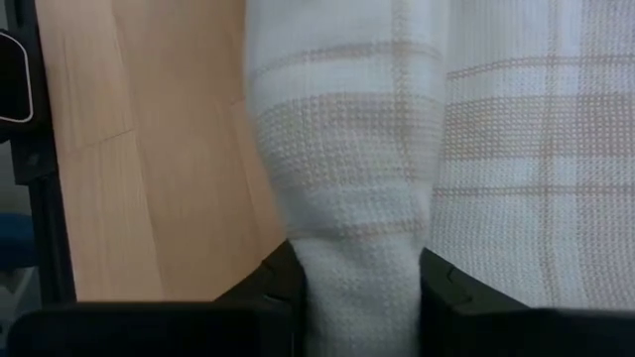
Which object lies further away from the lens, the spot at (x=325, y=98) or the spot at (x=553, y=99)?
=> spot at (x=553, y=99)
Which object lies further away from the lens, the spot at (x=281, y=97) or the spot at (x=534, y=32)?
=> spot at (x=534, y=32)
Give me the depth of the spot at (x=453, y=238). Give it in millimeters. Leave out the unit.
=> 99
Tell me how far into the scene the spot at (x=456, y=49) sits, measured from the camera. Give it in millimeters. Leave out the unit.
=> 105
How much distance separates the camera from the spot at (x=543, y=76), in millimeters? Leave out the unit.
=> 97
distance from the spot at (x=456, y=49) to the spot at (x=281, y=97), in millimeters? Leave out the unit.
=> 67
